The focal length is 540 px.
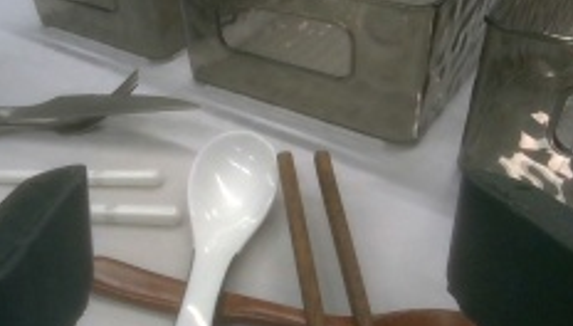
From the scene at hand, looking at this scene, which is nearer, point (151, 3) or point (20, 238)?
point (20, 238)

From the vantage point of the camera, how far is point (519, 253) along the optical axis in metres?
0.088

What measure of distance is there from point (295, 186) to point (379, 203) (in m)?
0.047

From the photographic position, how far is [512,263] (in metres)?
0.090

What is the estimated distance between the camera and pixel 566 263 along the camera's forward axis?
0.258 ft

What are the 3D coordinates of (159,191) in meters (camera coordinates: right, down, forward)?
(-0.064, 0.014, 0.264)

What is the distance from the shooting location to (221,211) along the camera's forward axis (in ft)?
0.768

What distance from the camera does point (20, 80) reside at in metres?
0.358

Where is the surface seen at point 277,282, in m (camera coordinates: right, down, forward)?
(-0.004, 0.049, 0.219)

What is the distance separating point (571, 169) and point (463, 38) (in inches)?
3.48

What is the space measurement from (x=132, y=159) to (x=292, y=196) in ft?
0.349

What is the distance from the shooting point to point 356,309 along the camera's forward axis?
0.611ft

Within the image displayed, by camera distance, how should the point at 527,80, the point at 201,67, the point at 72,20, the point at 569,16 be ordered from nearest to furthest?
the point at 527,80 → the point at 201,67 → the point at 569,16 → the point at 72,20

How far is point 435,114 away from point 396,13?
74mm

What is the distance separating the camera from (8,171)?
27.9 cm

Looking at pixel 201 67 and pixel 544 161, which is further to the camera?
pixel 201 67

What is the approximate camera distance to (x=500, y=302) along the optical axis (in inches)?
3.66

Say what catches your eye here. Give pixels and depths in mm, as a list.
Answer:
- white ceramic spoon (225,201): 238 mm
